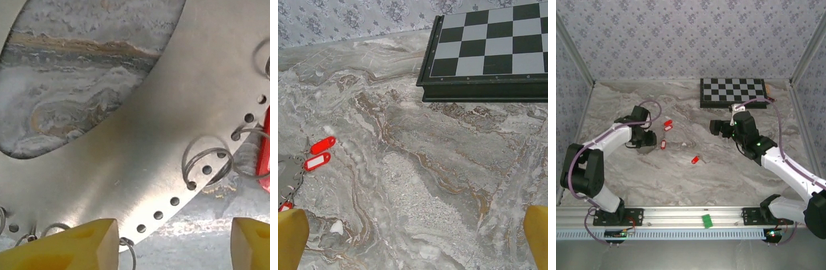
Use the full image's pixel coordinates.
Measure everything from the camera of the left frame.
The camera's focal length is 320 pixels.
the point at 128,83 z-depth: 12.8 cm
Distance (the point at 44,61, the point at 171,245): 9.8 cm
distance camera to the point at 92,241: 7.8 cm
the point at 44,61 depth: 12.5 cm
the point at 92,241 to the point at 7,191 straight line: 7.3 cm
